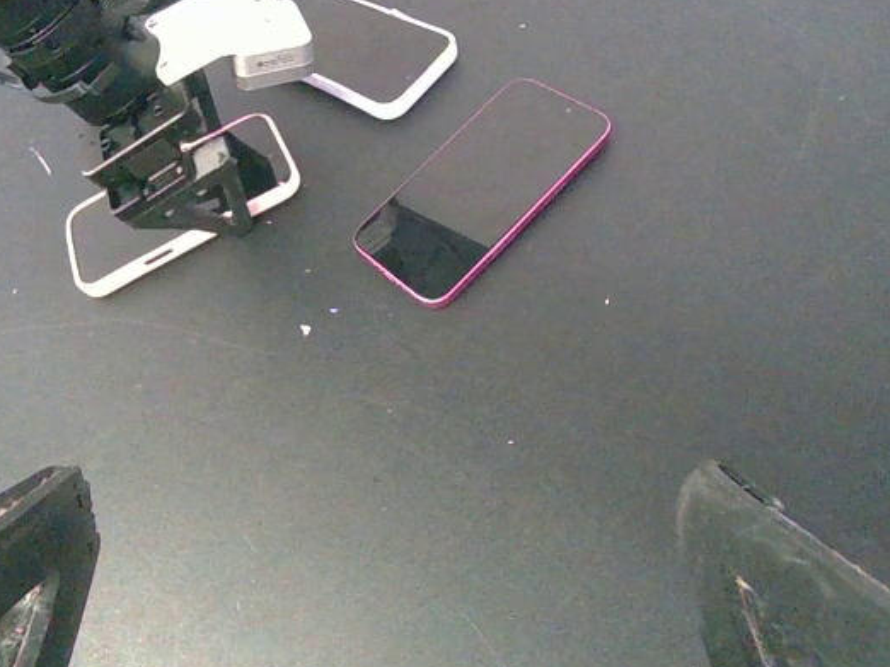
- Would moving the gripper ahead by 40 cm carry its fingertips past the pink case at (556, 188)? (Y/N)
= Y
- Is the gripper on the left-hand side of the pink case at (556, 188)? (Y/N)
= Y
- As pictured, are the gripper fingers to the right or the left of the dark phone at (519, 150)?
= left
